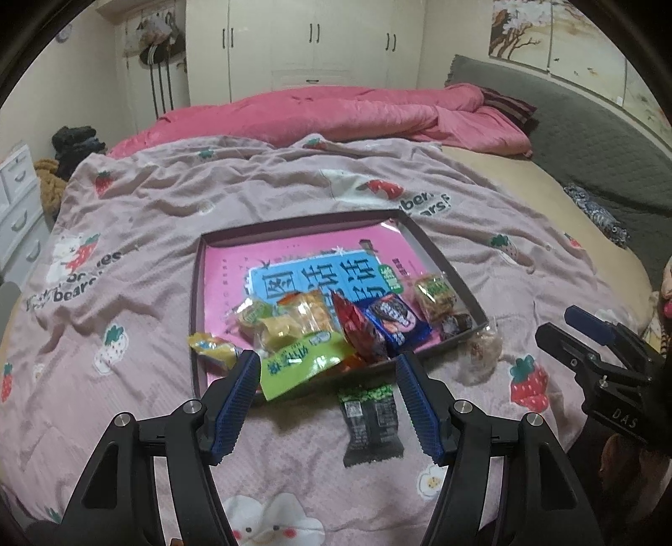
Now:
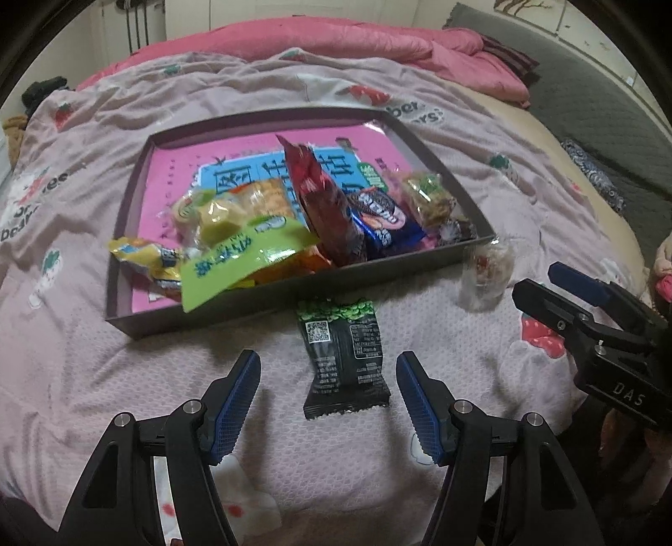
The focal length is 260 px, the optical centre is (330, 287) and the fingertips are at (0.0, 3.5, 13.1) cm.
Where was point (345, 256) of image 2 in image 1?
[372, 356]
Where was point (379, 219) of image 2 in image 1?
[396, 324]
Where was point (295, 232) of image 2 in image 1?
[337, 343]
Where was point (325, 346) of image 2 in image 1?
[358, 418]
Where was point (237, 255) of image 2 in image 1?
[298, 360]
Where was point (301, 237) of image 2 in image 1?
[342, 347]
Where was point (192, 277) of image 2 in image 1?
[266, 375]
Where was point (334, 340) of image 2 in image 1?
[364, 414]
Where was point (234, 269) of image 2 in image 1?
[298, 371]
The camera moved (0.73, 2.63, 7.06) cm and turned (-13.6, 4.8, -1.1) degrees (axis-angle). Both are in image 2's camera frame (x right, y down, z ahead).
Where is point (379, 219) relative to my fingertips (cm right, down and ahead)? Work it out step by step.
Same point in image 1: (396, 324)
Lens distortion: too large to triangulate
Estimated depth ~ 17.9 cm
Right of the camera ~ 3.5 cm
Down from the camera ~ -4.9 cm
Offset = (right, down, depth) - fingertips = (3.5, -4.9, 17.9) - (0.0, 3.5, 13.1) = (3.5, -8.4, 4.8) cm
Between the fingers? no
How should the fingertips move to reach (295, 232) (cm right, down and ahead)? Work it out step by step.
Same point in image 1: (337, 343)
Lens distortion: too large to triangulate
Estimated depth ~ 13.6 cm
Right of the camera = (x - centre x) * depth / focal length = (295 - 330) * 13.6 / 260 = -1.8 cm
Down from the camera = (y - centre y) * depth / focal length = (232 - 287) * 13.6 / 260 = -2.9 cm
Offset = (right, down, depth) - fingertips = (-1.8, -2.9, 13.6) - (0.0, 3.5, 13.1) = (-1.8, -6.4, 0.5) cm
Between the fingers? no
